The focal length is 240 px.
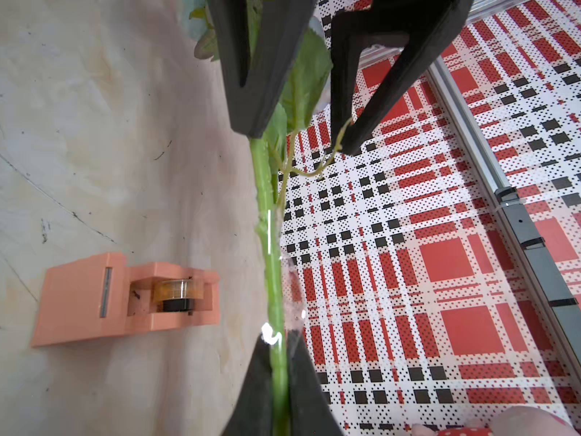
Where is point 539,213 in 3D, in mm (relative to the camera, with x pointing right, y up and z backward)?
(431, 8, -448)

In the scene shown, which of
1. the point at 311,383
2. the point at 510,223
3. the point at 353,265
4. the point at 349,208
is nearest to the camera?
the point at 311,383

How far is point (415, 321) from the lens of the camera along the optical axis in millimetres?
465

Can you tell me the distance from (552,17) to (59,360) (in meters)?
0.958

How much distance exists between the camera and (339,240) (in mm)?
568

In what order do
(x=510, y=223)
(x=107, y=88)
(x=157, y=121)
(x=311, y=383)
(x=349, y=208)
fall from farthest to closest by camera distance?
1. (x=349, y=208)
2. (x=510, y=223)
3. (x=157, y=121)
4. (x=107, y=88)
5. (x=311, y=383)

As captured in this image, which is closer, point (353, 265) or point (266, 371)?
point (266, 371)

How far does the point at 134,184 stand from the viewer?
23.6 centimetres

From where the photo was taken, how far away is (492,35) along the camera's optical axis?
0.586 metres

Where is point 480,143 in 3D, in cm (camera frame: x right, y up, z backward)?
(36.3, 13.4, -48.8)

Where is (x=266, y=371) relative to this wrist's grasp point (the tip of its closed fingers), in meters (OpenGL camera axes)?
(-0.003, 0.004, 0.018)

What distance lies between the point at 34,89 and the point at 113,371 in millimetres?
205

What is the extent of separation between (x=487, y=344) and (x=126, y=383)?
1.677ft

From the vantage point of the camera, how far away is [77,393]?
15.7 cm

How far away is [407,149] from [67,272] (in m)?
0.618

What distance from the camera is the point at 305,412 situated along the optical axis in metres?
0.063

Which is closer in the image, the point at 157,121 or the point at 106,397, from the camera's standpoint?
the point at 106,397

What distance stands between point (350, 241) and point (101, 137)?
47.6 cm

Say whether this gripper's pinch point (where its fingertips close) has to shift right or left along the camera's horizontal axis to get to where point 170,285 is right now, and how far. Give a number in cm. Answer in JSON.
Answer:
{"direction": "left", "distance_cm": 8.9}

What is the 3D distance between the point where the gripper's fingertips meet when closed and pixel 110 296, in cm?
10.8

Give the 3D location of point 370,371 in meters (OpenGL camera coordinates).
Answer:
(0.147, -0.266, -0.466)

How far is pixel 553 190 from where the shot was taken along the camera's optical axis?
1.483 feet

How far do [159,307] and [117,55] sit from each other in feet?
0.818

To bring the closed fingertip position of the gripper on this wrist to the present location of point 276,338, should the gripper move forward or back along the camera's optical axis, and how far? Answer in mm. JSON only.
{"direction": "back", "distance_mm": 19}

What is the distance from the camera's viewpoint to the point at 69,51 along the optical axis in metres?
0.198

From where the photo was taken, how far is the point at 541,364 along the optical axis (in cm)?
38.9

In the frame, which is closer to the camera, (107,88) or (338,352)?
(107,88)
